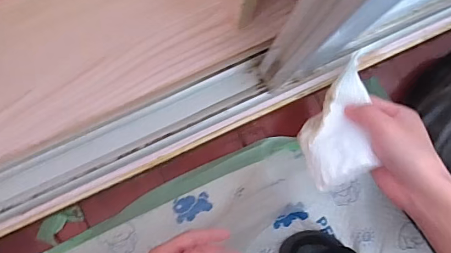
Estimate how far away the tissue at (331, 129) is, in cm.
38.3
